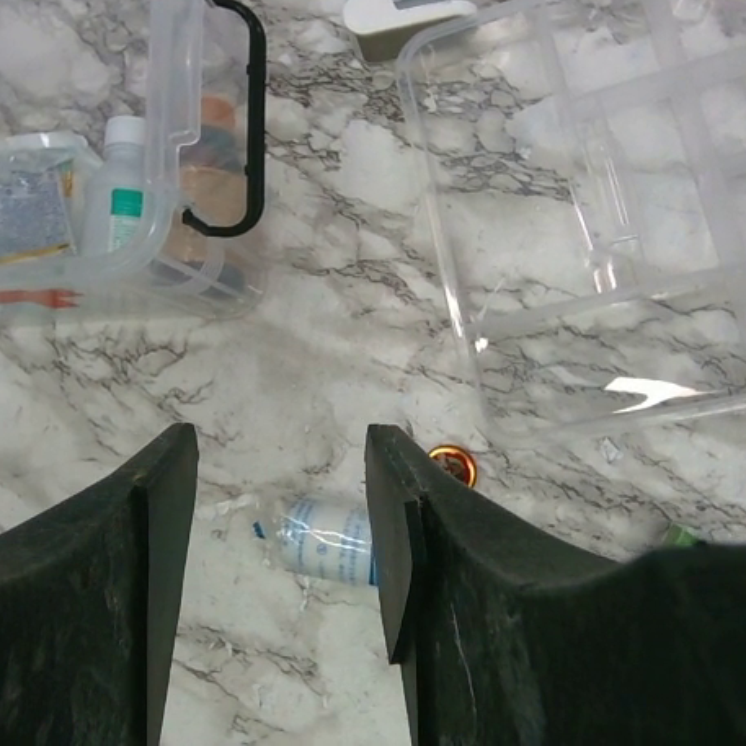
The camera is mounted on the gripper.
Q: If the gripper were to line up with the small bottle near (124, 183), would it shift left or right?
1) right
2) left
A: 2
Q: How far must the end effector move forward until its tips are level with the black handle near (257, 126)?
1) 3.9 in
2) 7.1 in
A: 2
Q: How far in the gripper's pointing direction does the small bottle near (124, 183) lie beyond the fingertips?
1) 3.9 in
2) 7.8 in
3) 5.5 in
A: 2
